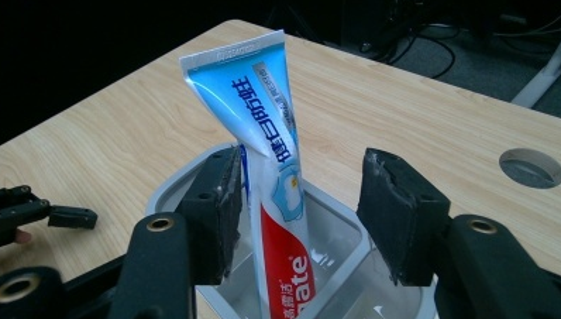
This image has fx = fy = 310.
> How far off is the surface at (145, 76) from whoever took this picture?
50.2 cm, roughly.
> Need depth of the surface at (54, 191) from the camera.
Looks like 35.5 cm.
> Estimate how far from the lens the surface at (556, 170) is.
Its depth is about 28.7 cm.
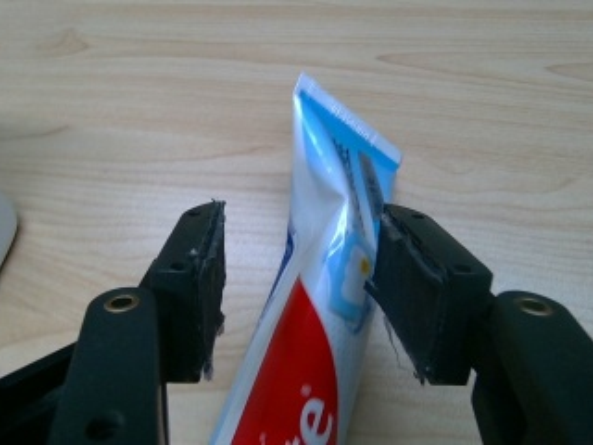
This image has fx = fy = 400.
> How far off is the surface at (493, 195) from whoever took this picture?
16.3 cm, roughly.
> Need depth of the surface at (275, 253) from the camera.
Looks like 16.0 cm.
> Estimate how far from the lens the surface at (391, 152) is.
Its depth is about 16.9 cm.
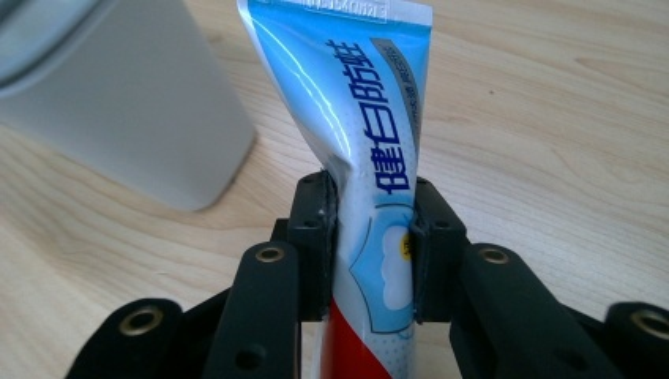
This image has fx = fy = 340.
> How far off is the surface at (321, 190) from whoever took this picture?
9.6 cm, roughly.
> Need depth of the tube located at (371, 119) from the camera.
Looks like 8.4 cm.
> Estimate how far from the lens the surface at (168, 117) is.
Its depth is about 13.3 cm.
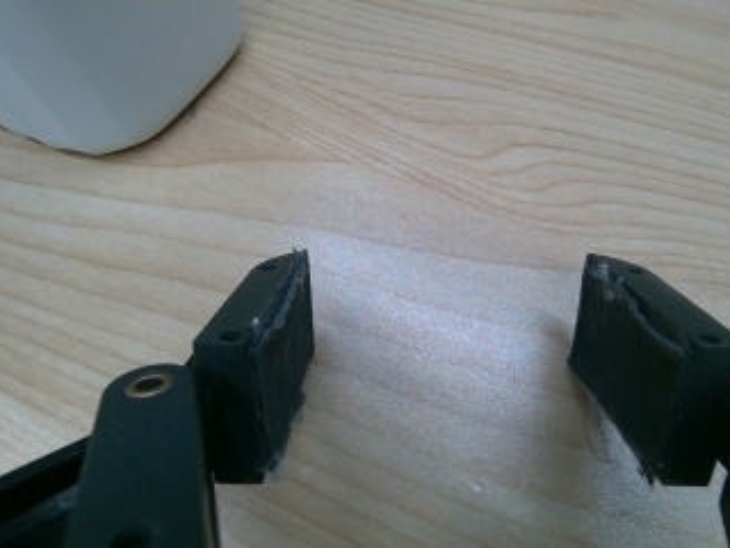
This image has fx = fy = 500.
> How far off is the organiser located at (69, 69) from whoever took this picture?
11.2 cm, roughly.
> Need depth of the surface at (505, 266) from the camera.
Looks like 11.5 cm.
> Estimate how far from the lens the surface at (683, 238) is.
Its depth is about 11.6 cm.
